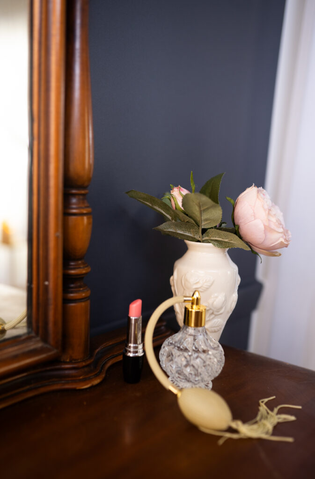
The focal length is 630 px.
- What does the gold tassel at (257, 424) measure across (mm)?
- About 37 mm, judging by the image.
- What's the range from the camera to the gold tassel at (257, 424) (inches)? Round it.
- About 24 in.
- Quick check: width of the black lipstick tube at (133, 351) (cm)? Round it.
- 2 cm wide.
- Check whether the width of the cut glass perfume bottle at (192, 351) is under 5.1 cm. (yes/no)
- No
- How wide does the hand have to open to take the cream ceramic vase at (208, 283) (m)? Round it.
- Probably around 0.08 m.
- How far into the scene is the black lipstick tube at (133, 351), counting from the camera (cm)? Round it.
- The black lipstick tube at (133, 351) sits about 67 cm away.
